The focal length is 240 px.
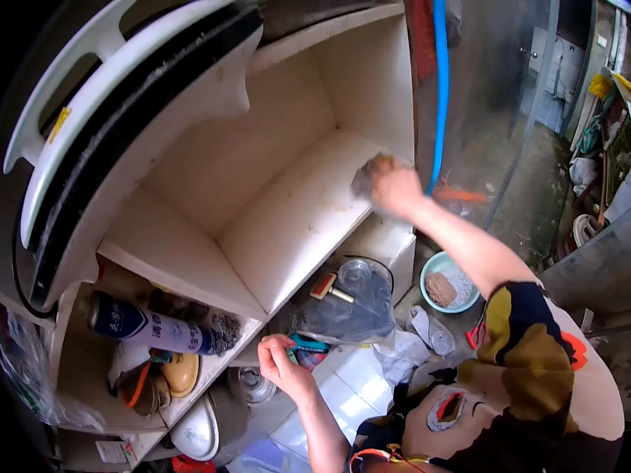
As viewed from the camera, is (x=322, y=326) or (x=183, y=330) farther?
(x=322, y=326)

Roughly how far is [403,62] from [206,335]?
0.626 metres

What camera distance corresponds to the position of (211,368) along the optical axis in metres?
0.445

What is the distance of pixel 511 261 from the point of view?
278mm

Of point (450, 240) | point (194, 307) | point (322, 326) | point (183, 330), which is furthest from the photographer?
point (322, 326)

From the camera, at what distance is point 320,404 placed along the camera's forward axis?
1.100 feet

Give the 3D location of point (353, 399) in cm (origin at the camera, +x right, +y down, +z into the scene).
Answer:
(39.7, 193.8, 239.1)

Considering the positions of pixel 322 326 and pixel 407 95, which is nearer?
pixel 407 95

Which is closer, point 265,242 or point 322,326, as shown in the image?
point 265,242

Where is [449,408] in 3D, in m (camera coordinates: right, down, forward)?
(0.140, 0.190, 0.185)

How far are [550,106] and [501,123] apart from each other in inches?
50.33

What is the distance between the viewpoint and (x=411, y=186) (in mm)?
406

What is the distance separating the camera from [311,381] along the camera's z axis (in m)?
0.341

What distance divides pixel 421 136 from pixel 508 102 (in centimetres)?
165.7

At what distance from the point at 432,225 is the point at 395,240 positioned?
1.507 ft

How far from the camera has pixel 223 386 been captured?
2.166 feet

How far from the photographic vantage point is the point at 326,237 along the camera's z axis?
492 millimetres

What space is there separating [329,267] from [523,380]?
2.229 ft

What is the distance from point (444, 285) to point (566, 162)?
174.0 cm

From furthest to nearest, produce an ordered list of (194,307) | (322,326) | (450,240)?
(322,326) > (194,307) > (450,240)

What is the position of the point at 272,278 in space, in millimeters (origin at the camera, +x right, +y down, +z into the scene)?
(-90, 85, 490)

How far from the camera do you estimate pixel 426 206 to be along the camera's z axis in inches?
14.97

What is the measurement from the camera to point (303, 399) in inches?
12.57
